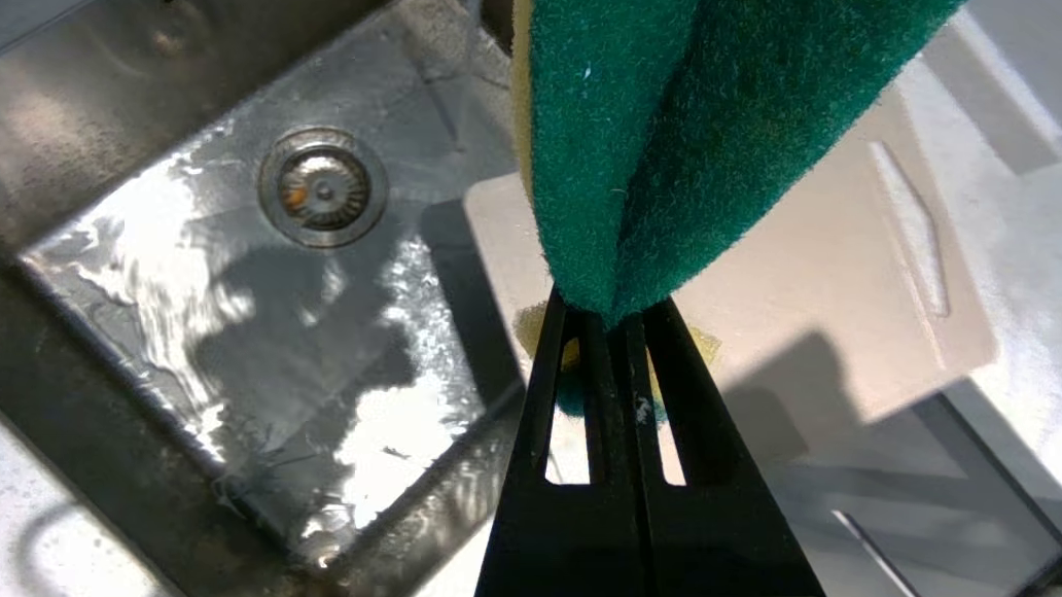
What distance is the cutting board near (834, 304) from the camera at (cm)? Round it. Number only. 53
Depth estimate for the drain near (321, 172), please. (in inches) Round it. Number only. 24
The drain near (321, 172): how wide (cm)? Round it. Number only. 11
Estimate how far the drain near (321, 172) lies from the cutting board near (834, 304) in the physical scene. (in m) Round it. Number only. 0.46
